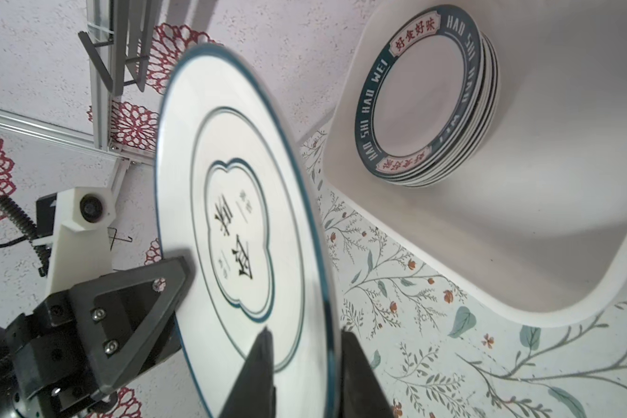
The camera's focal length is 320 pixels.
In its own frame, the gripper should go toward the top plate at (236, 211) by 3.5 cm left and 0.5 cm up.
The forward offset of the top plate at (236, 211) from the gripper's fingertips along the gripper's pointing direction is 6.4 cm.
